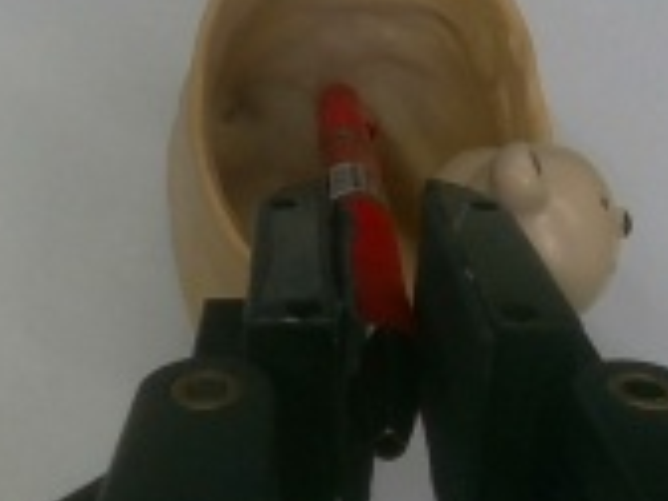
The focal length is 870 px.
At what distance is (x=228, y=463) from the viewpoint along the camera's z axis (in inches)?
2.51

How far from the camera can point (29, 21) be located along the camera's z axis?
0.22 m

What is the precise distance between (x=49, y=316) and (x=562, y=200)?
13.4 cm

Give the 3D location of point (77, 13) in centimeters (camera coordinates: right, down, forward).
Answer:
(-6.9, -6.4, 22.7)

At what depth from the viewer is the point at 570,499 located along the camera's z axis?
3.00 inches

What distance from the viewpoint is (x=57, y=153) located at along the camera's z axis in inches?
8.59

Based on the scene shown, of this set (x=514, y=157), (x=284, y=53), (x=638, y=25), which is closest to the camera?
(x=514, y=157)

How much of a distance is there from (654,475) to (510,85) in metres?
0.11

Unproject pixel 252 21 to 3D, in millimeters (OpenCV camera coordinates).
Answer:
(-16, -44, 165)

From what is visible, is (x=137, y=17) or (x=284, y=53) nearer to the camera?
(x=284, y=53)

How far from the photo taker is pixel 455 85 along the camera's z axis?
0.603 ft

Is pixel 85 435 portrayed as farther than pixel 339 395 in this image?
Yes

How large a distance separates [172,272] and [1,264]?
1.65 inches

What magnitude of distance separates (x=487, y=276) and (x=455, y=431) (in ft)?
0.05

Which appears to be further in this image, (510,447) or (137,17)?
(137,17)

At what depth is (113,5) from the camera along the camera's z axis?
0.23 meters

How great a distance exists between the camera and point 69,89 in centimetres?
22.2

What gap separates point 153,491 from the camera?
0.06 meters

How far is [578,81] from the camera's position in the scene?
255 mm

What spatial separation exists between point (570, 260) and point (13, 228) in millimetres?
142

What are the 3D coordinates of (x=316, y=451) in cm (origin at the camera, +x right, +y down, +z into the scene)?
(-0.2, 1.9, 8.2)

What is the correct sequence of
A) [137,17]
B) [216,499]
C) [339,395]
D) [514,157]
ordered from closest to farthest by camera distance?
[216,499] < [339,395] < [514,157] < [137,17]
